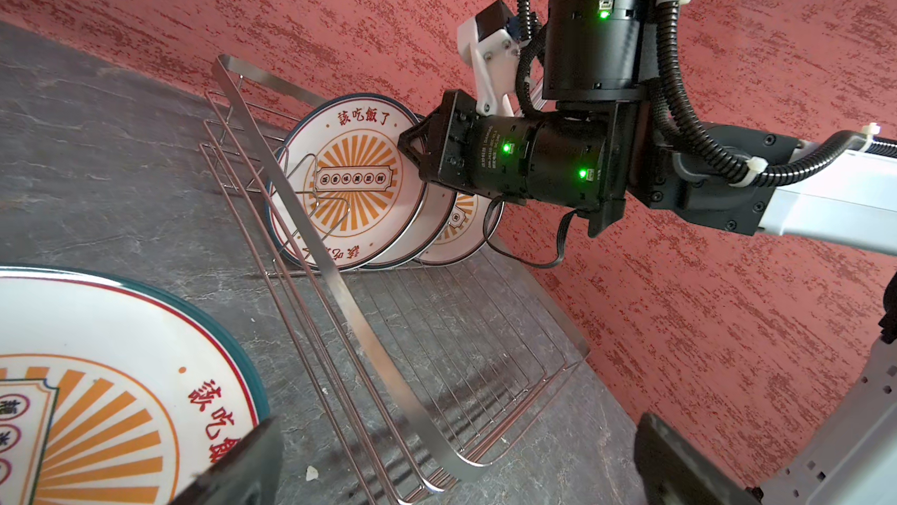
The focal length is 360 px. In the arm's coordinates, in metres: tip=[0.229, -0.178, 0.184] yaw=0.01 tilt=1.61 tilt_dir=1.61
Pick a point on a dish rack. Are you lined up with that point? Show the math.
Dish rack: at (429, 354)
Going straight down, the gripper lands: below the image
Gap right in the image: about 0.098 m
Gap up in the image: about 0.252 m
Image right, in the arm's axes = (cos(yaw), sin(yaw)) = (cos(0.01), sin(0.01)) = (1.000, 0.010)
Image up, in the arm's axes = (-sin(yaw), cos(yaw)) = (-0.010, 1.000)
Move = gap right * image right + gap up * image up = 0.098 * (1.000, 0.010) + 0.252 * (-0.010, 1.000) = (0.095, 0.253) m
Target = tip + move = (0.229, -0.178) + (0.095, 0.253) = (0.324, 0.075) m
Length of the move = sqrt(0.095^2 + 0.253^2) = 0.270 m
Lined up (within 0.02 m)? 0.270 >= 0.02, so no
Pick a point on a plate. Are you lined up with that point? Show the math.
Plate: at (355, 183)
Going straight down, the gripper lands: below the image
Gap right in the image: about -0.068 m
Gap up in the image: about 0.285 m
Image right, in the arm's axes = (cos(yaw), sin(yaw)) = (cos(0.01), sin(0.01)) = (1.000, 0.010)
Image up, in the arm's axes = (-sin(yaw), cos(yaw)) = (-0.010, 1.000)
Move = gap right * image right + gap up * image up = -0.068 * (1.000, 0.010) + 0.285 * (-0.010, 1.000) = (-0.071, 0.284) m
Target = tip + move = (0.229, -0.178) + (-0.071, 0.284) = (0.158, 0.106) m
Length of the move = sqrt((-0.071)^2 + 0.284^2) = 0.293 m
Lined up (within 0.02 m)? 0.293 >= 0.02, so no
